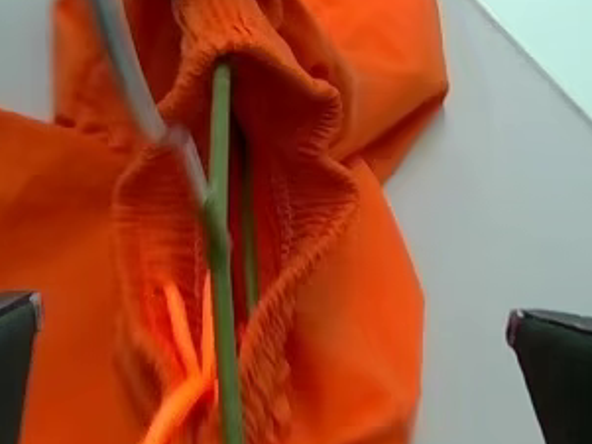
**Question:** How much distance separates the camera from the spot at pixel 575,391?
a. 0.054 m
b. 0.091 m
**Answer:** b. 0.091 m

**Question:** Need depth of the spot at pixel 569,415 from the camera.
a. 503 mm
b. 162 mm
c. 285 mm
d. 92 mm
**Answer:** d. 92 mm

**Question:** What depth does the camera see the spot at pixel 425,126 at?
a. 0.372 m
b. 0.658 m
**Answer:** a. 0.372 m

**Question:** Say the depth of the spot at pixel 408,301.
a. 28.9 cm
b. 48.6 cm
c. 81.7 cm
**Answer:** a. 28.9 cm

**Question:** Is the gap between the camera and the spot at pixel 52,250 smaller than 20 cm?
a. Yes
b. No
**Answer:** b. No

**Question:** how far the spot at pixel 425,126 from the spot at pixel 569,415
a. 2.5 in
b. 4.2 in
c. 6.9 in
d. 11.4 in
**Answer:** d. 11.4 in

